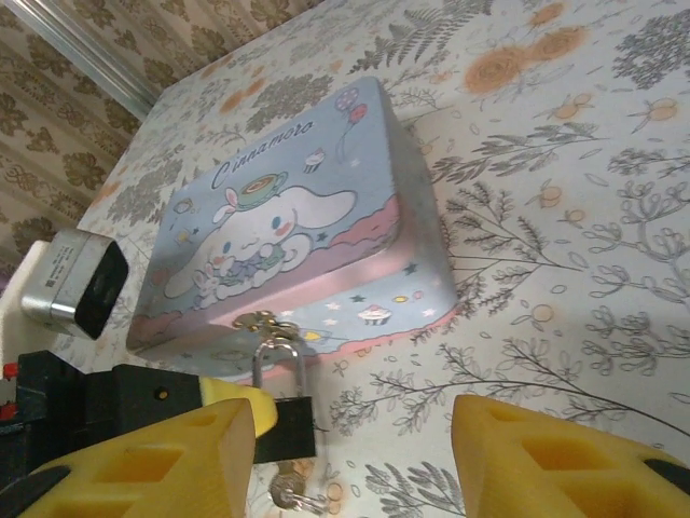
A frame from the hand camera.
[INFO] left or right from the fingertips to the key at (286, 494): left
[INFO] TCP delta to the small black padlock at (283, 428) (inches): left by 1.2, down by 3.3, forward by 3.0
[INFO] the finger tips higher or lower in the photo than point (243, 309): lower
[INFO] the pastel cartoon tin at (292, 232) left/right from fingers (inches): left by 1.1
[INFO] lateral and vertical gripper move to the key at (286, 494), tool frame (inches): left by 1.3, down by 5.1
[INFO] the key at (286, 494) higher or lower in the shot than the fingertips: lower
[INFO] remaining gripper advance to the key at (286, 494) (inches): 2.9
